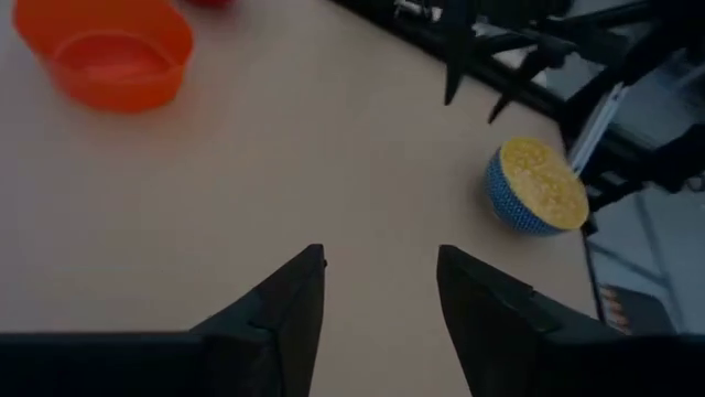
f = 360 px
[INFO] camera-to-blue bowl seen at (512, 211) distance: 38cm
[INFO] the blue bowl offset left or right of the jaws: Right by 16cm
